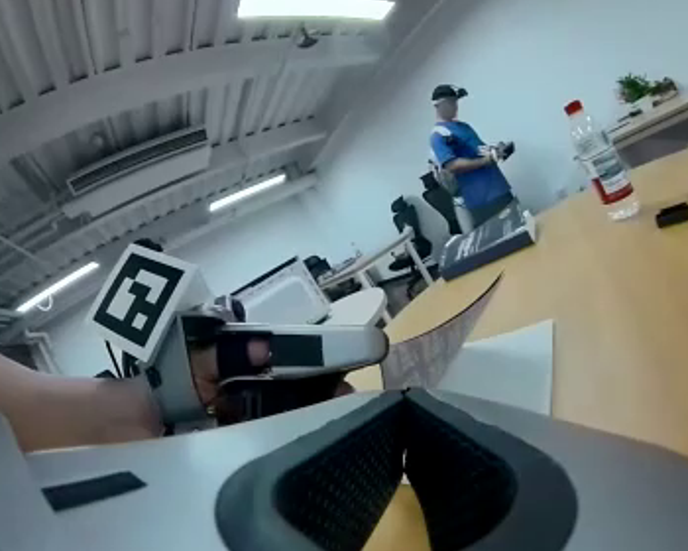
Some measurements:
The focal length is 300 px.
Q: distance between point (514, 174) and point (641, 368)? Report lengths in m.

3.0

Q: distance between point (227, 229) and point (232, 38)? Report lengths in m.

3.2

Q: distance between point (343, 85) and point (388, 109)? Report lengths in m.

0.8

